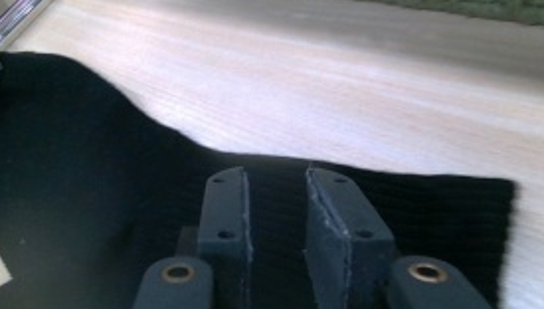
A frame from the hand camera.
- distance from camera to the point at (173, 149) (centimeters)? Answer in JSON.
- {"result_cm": 16.0}
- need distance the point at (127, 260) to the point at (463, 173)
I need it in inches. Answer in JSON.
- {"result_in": 4.1}
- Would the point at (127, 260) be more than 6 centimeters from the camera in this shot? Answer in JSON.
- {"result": true}
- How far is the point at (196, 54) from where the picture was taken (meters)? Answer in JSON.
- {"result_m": 0.189}
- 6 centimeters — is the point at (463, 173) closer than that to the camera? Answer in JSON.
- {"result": false}
